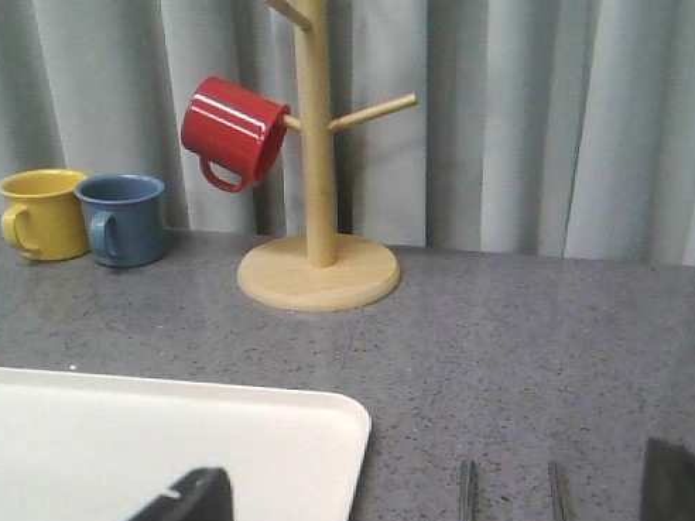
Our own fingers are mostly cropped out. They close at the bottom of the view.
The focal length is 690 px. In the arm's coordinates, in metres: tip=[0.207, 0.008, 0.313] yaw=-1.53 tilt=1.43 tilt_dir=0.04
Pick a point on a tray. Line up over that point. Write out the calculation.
Tray: at (81, 448)
Going straight down, the gripper lands: below the image
Offset right in the image ~ -0.220 m
Offset up in the image ~ 0.252 m
Image right, in the arm's axes = (cos(yaw), sin(yaw)) = (cos(-1.53), sin(-1.53)) = (0.041, -0.999)
Image up, in the arm's axes = (-sin(yaw), cos(yaw)) = (0.999, 0.041)
Move = offset right * image right + offset up * image up = -0.220 * (0.041, -0.999) + 0.252 * (0.999, 0.041) = (0.243, 0.230) m
New position = tip + move = (0.207, 0.008) + (0.243, 0.230) = (0.450, 0.238) m
Length of the move = sqrt(0.243**2 + 0.230**2) = 0.335 m
Lined up already (within 0.02 m)? 0.335 >= 0.02, so no
